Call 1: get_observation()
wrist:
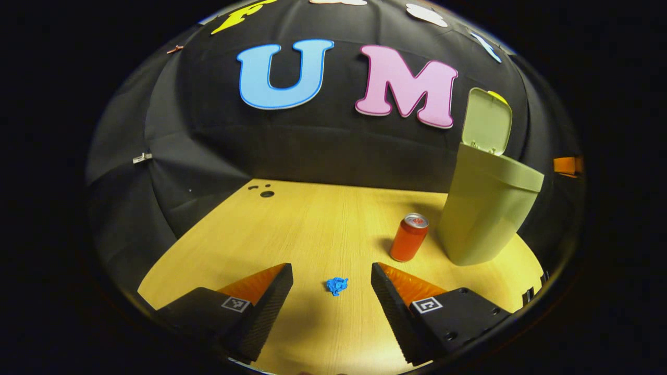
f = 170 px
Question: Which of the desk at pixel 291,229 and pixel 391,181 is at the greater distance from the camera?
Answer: pixel 391,181

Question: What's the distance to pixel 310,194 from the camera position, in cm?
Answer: 58.5 centimeters

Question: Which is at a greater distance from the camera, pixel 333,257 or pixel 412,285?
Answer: pixel 333,257

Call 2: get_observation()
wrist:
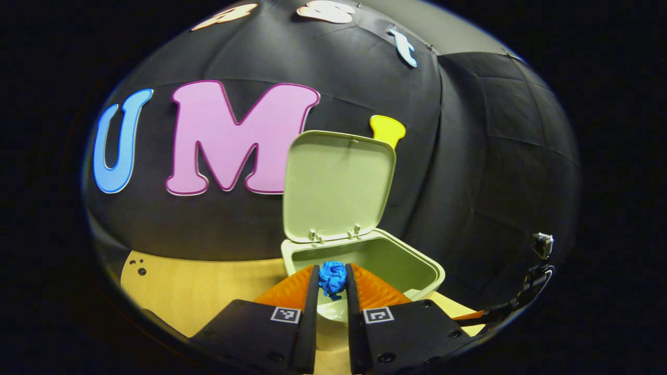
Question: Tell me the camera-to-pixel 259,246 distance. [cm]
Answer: 44.2 centimeters

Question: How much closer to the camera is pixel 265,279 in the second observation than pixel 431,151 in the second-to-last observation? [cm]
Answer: 8.8 centimeters

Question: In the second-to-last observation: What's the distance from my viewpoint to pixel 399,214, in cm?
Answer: 49.3 centimeters

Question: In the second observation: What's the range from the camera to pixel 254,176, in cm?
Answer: 35.8 centimeters

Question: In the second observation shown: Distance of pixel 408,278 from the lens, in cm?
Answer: 24.5 centimeters

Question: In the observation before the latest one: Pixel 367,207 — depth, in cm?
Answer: 53.1 centimeters

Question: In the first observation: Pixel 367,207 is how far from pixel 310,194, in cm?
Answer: 20.4 centimeters

